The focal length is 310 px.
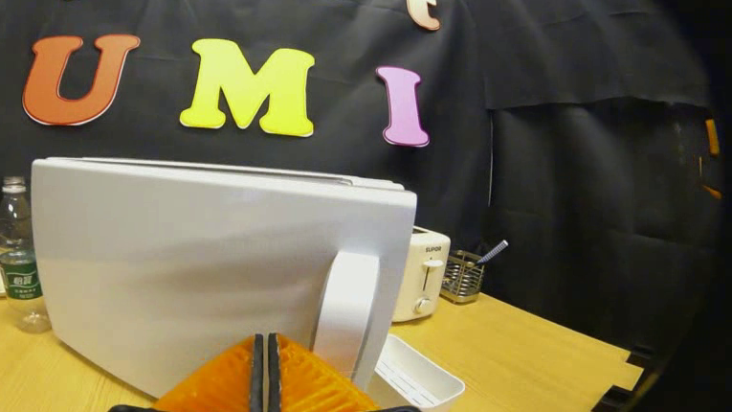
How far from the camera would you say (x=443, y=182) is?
3.369ft

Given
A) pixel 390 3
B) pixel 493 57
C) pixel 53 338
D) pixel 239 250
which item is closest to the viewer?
pixel 239 250

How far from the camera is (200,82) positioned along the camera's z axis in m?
0.637

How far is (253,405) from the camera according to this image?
0.075 m

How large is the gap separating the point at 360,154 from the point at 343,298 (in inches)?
29.83

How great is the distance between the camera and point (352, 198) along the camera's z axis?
0.148 m

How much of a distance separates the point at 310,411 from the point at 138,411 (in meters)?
0.054

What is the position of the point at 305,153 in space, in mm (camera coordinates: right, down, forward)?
(-156, -157, 788)

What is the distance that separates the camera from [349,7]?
0.860m

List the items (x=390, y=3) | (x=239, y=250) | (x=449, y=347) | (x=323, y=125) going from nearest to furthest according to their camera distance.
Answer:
1. (x=239, y=250)
2. (x=449, y=347)
3. (x=323, y=125)
4. (x=390, y=3)

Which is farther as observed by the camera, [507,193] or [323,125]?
[507,193]

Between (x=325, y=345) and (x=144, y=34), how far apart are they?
89.9 centimetres

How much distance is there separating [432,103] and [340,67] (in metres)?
0.352

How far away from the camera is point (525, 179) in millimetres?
1008

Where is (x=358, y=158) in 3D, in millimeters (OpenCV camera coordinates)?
(-18, -150, 855)

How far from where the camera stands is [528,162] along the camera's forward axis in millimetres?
999

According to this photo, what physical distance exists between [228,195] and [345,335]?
9.8 centimetres

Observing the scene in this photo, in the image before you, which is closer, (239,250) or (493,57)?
(239,250)

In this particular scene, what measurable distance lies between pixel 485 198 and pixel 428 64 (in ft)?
1.937

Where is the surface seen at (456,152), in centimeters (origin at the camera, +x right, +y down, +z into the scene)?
(33.4, -20.8, 105.1)

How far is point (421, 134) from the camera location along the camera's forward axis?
0.957m

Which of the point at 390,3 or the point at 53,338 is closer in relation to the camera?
the point at 53,338

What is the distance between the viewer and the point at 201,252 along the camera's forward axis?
0.484 ft
